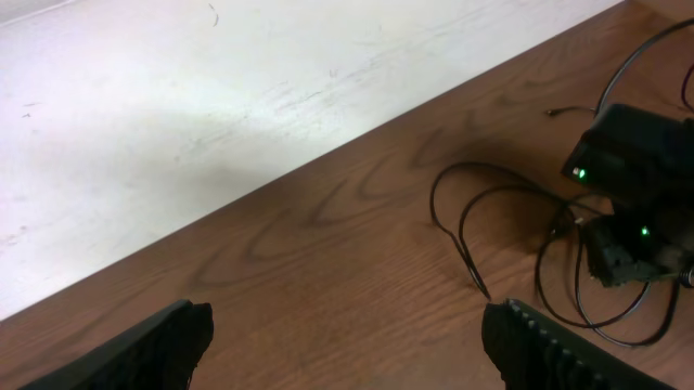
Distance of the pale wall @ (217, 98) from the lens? Roughly 43.2 cm.
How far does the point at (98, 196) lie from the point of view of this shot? Around 44.5 cm.
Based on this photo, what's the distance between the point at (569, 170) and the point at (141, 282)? Close to 57.7 cm.
